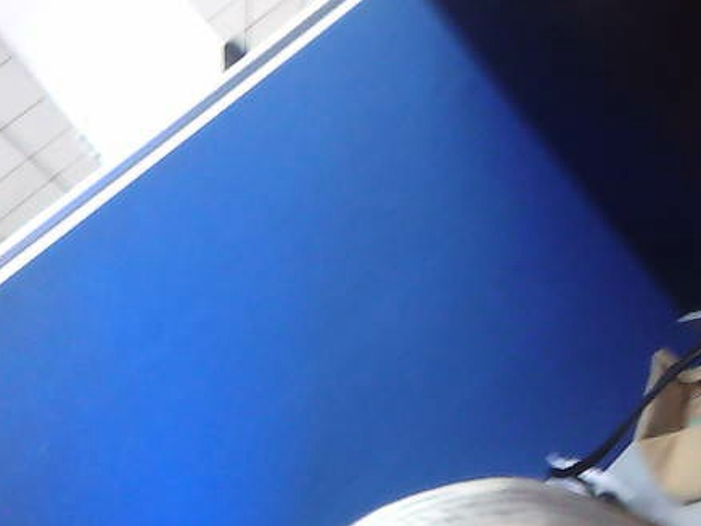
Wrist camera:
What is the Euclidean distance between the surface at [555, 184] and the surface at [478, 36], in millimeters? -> 293 millimeters
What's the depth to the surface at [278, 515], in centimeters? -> 56.0 centimeters
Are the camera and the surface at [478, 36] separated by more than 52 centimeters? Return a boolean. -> false
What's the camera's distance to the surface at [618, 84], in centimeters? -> 31.0 centimeters
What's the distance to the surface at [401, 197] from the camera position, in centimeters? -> 60.5 centimeters
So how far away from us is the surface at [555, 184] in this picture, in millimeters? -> 629 millimeters
